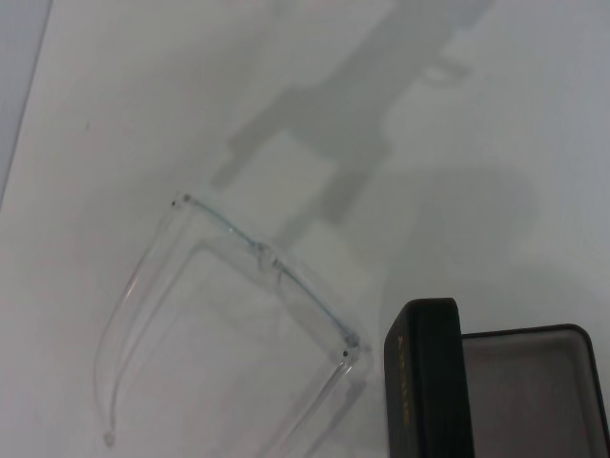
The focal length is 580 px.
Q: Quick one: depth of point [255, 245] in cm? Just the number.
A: 32.9
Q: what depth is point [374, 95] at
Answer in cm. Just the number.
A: 33.4
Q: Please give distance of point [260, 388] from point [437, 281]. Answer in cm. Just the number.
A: 10.3
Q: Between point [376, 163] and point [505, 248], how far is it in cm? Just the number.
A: 8.4
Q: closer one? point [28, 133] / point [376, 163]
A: point [376, 163]
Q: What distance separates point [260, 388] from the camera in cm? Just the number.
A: 29.3
